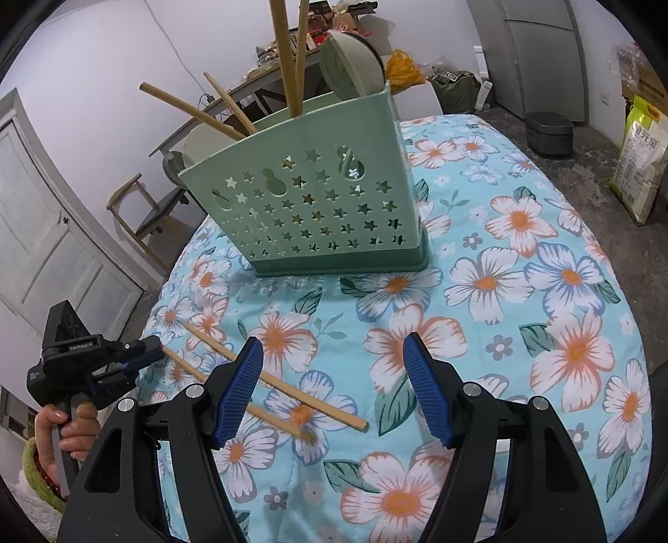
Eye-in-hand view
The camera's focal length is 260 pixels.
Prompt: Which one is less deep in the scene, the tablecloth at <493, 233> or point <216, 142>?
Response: tablecloth at <493, 233>

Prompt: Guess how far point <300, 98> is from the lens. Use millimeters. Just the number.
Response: 124

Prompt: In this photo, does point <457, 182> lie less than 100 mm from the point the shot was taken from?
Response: nope

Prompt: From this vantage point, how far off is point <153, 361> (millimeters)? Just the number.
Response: 227

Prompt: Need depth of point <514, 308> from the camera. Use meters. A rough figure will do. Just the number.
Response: 0.14

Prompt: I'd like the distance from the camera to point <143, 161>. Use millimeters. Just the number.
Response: 1404

